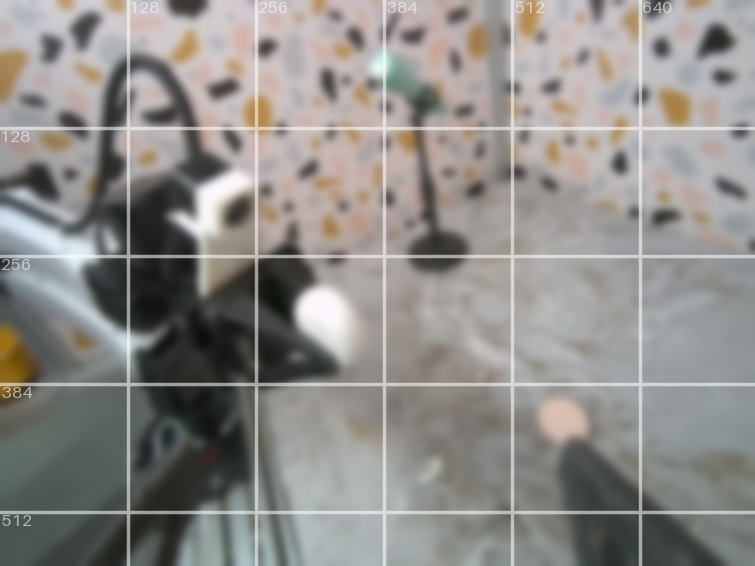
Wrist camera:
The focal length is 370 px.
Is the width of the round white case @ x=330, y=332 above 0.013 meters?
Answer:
yes
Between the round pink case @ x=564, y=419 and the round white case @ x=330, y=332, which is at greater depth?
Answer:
round pink case
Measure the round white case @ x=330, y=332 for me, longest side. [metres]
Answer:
0.048
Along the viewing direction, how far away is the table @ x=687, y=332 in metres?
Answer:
0.463
